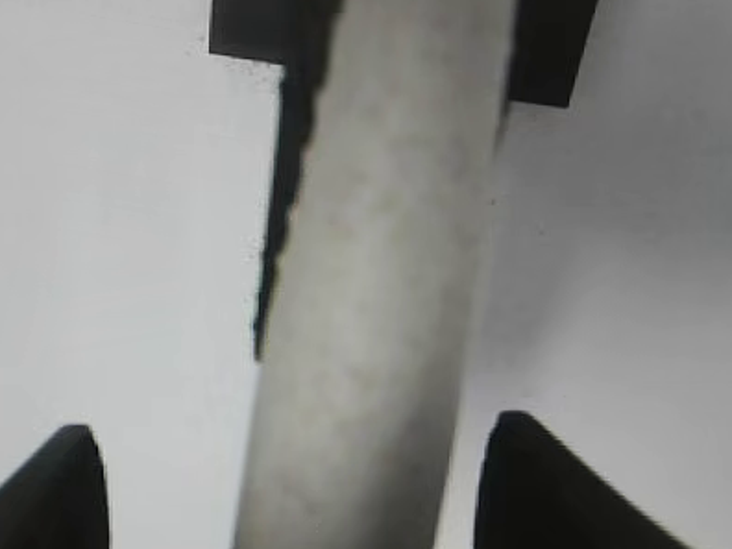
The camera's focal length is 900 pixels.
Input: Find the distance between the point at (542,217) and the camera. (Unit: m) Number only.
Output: 0.22
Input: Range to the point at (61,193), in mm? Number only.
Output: 220
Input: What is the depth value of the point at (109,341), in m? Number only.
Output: 0.24
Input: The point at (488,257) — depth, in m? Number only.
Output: 0.22
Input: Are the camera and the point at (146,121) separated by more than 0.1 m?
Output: yes
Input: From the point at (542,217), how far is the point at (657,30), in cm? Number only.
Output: 5
